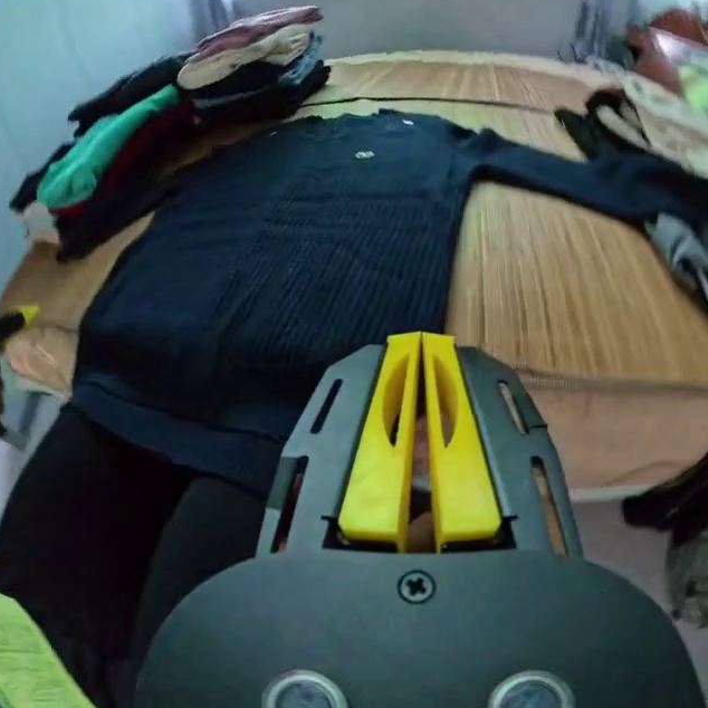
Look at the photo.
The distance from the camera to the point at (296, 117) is 23 inches.
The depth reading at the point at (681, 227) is 8 inches.
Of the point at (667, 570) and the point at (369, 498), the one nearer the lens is the point at (369, 498).
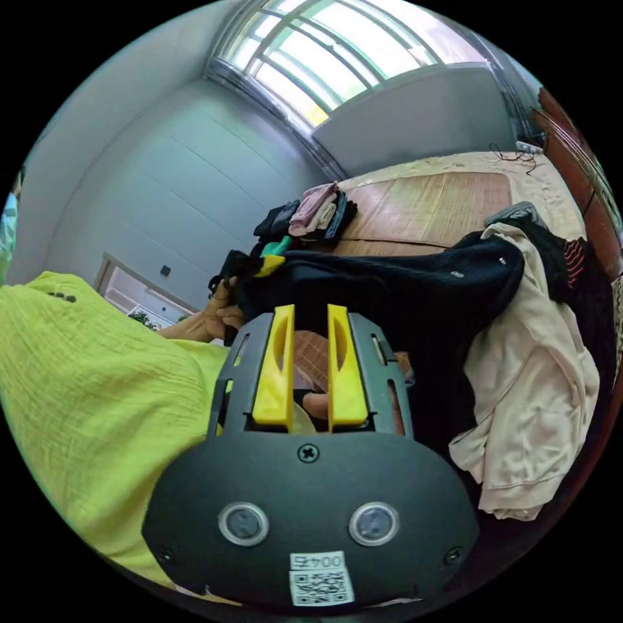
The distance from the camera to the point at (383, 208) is 33 inches.
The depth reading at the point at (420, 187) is 28 inches.
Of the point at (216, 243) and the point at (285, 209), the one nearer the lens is the point at (285, 209).
